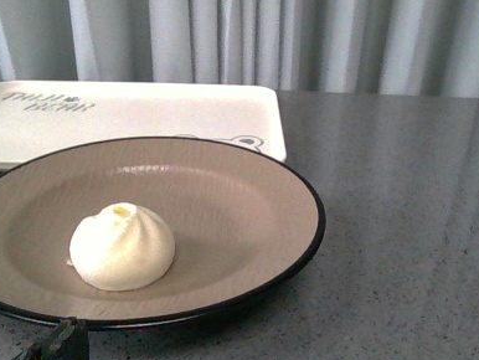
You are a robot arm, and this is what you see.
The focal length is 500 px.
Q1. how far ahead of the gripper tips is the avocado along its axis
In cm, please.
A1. This photo doesn't show any avocado.

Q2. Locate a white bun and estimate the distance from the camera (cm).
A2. 122,247, 26.0 centimetres

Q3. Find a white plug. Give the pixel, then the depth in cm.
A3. No white plug in view, so I can't say.

